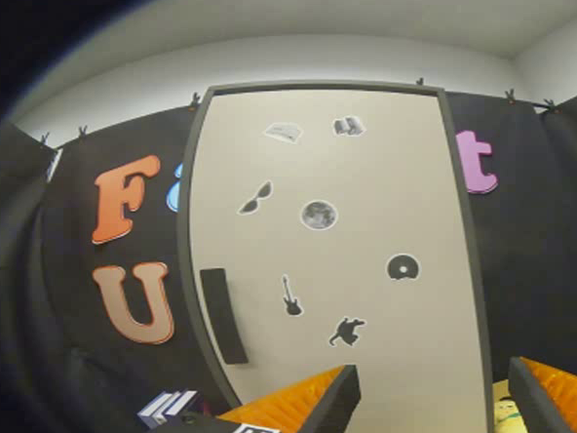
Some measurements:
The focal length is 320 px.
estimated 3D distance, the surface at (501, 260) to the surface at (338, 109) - 842 mm
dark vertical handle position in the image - (224, 315)
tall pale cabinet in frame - Yes
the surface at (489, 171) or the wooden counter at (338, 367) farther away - Wooden counter not found
